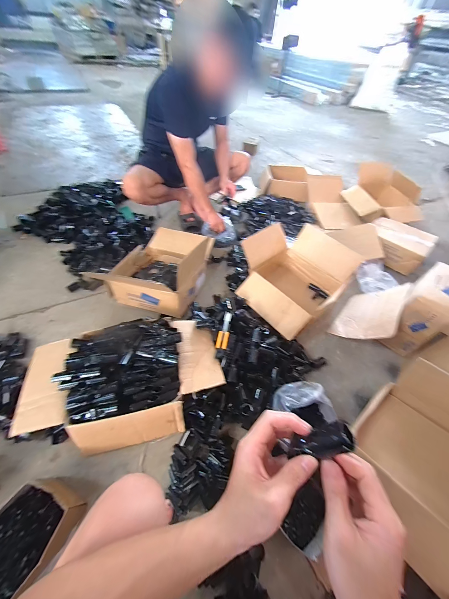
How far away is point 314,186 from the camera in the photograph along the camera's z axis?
1.827m

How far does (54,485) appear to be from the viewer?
0.576 metres

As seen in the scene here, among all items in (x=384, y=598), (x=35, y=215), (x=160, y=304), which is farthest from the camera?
(x=35, y=215)

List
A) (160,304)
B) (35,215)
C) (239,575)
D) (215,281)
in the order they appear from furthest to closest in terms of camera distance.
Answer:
(35,215) → (215,281) → (160,304) → (239,575)

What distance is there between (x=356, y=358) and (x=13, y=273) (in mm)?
1571

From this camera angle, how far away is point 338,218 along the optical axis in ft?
5.188

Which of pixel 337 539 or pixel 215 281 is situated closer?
pixel 337 539

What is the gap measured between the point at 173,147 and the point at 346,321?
1.182 meters

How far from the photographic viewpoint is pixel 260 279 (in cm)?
97.3

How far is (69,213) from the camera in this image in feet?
4.344

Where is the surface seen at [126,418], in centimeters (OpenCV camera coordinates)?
(-28.0, 33.7, 62.8)

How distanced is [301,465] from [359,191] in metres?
1.976

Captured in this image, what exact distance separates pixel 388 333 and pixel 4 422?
4.265 ft

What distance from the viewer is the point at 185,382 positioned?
0.671 meters

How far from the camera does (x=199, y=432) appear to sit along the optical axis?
682mm

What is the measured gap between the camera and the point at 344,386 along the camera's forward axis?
86.1 cm

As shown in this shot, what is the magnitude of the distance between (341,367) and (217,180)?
1319 mm

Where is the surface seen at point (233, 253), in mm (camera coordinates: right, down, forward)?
(50, -256, 1237)

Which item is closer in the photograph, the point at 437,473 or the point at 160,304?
the point at 437,473

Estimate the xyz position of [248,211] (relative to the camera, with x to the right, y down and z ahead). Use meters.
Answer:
(0.161, -0.576, 1.454)

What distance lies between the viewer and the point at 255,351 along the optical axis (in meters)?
0.735

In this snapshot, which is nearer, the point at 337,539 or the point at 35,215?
the point at 337,539

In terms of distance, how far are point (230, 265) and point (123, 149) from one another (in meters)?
2.029
